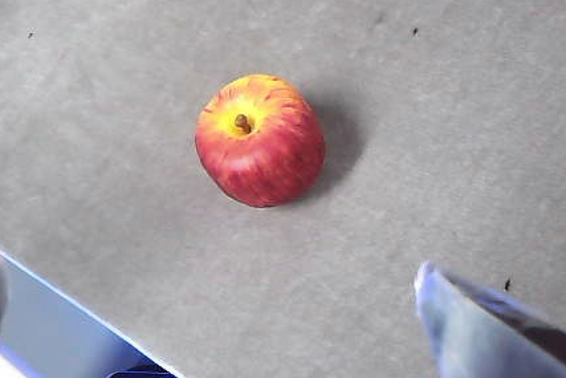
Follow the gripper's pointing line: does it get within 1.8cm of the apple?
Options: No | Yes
No

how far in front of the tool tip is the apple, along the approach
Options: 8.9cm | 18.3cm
18.3cm

